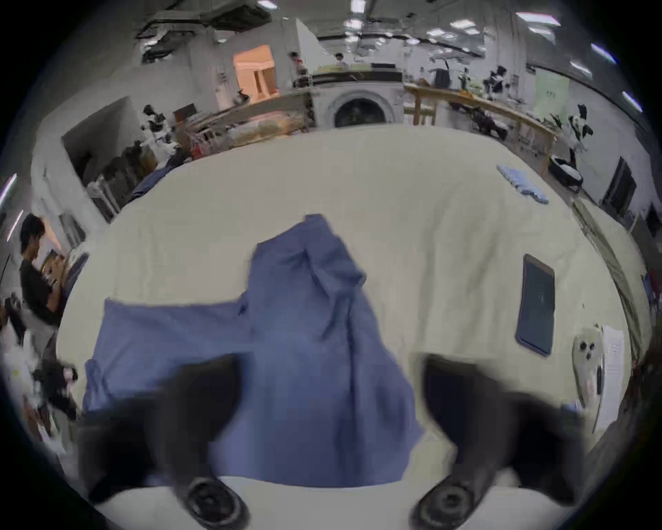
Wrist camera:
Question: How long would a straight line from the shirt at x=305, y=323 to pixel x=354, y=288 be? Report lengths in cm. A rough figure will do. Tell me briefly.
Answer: From the shirt at x=305, y=323 to pixel x=354, y=288 it is 7 centimeters.

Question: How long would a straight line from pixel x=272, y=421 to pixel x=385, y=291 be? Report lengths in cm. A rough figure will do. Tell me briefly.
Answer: From pixel x=272, y=421 to pixel x=385, y=291 it is 20 centimeters.

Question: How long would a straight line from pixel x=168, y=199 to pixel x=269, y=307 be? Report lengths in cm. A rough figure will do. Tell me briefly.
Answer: From pixel x=168, y=199 to pixel x=269, y=307 it is 68 centimeters.

